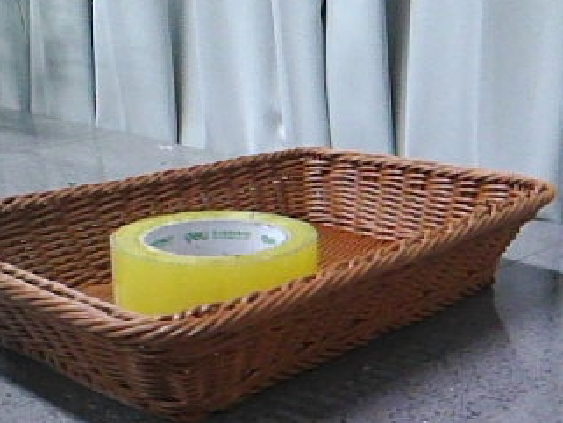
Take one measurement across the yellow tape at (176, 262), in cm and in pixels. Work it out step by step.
Real span ≈ 10.3 cm
Edge pixels: (113, 268), (316, 250)
Apparent span = √((316 - 113)² + (268 - 250)²) = 204 px
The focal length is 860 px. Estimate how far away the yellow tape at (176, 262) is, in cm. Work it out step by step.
Depth = focal length × real span / apparent span = 860 × 10.3 / 204 = 43.4 cm
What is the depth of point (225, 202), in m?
0.63
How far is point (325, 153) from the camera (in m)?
0.68
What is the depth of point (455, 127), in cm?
77.8
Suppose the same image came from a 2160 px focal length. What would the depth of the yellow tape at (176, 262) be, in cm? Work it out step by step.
Depth = focal length × real span / apparent span = 2160 × 10.3 / 204 = 109.1 cm
